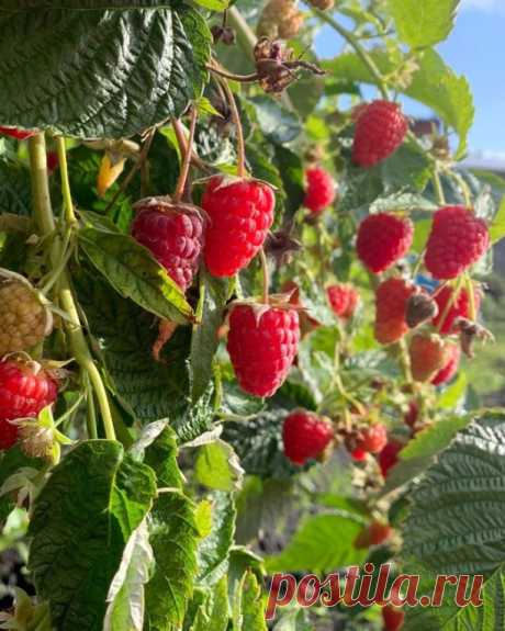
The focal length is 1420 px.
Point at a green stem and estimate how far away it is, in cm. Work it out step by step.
Position in the image: (64, 278)
Opposite edges: (29, 142), (108, 438)
Apparent span = sqrt((108 - 29)**2 + (438 - 142)**2) = 306 px
Actual span ~ 7.8 cm
Depth = focal length * actual span / apparent span = 1420 * 7.8 / 306 = 36.2 cm
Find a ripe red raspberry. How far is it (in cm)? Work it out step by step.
Position in the image: (235, 223)
Opposite edges: (224, 275), (245, 180)
Apparent span = sqrt((245 - 224)**2 + (275 - 180)**2) = 97 px
Actual span ~ 2.5 cm
Depth = focal length * actual span / apparent span = 1420 * 2.5 / 97 = 36.6 cm
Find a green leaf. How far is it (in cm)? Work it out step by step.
Position in the image: (169, 540)
Opposite edges: (167, 428), (171, 630)
Apparent span = sqrt((171 - 167)**2 + (630 - 428)**2) = 202 px
Actual span ~ 4.8 cm
Depth = focal length * actual span / apparent span = 1420 * 4.8 / 202 = 33.7 cm
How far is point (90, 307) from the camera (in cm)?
37.1
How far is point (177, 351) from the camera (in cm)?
37.4
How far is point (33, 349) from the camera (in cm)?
34.7
